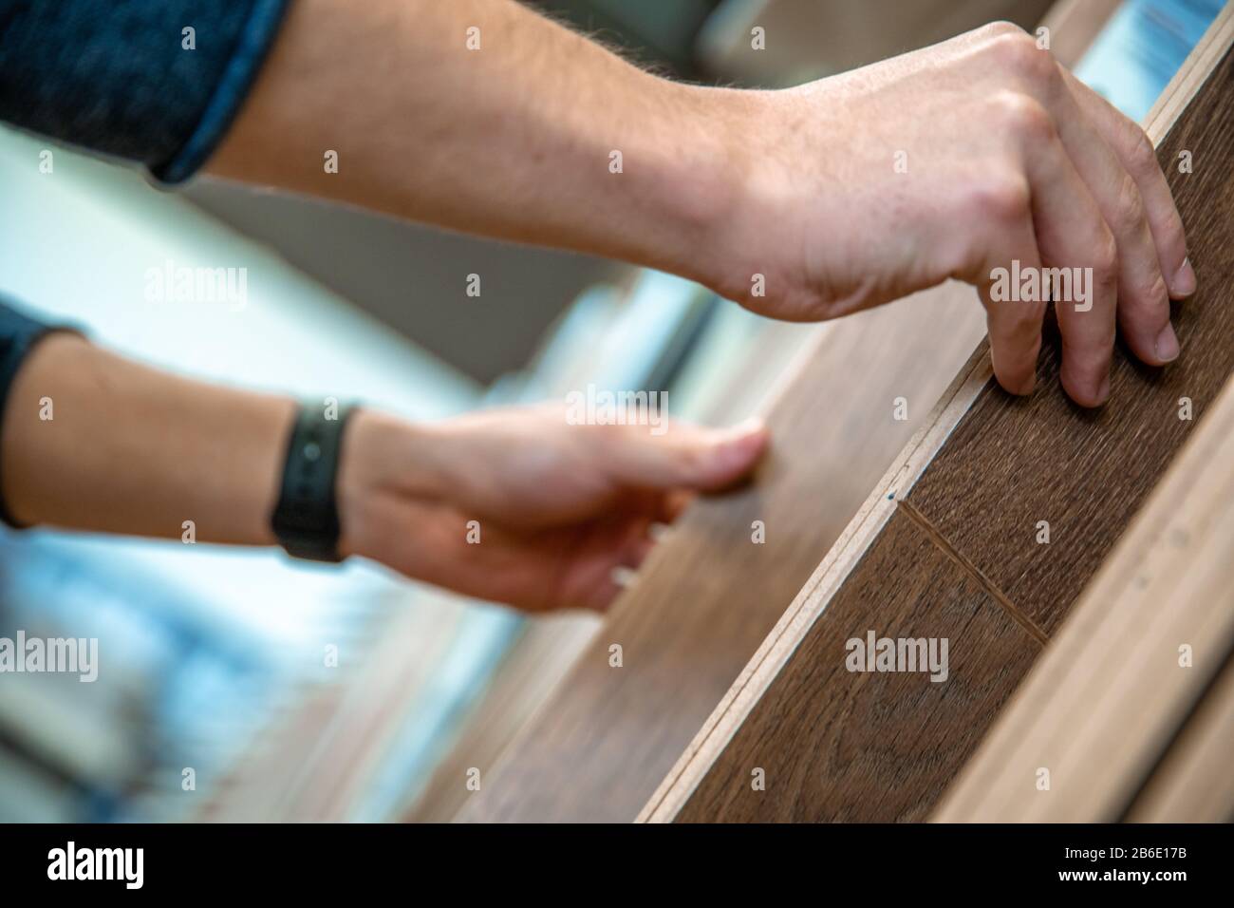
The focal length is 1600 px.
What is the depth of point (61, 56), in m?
0.352
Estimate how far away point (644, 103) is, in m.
0.402
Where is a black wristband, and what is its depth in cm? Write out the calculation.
Pixel: (311, 485)
Edge pixels: (304, 558), (320, 404)
Size in the image = √((320 - 304)² + (558 - 404)²) = 155 px
True size ≈ 6.0 cm
Depth = focal length × true size / size in the image = 1600 × 6.0 / 155 = 61.9 cm
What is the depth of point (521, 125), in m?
0.389
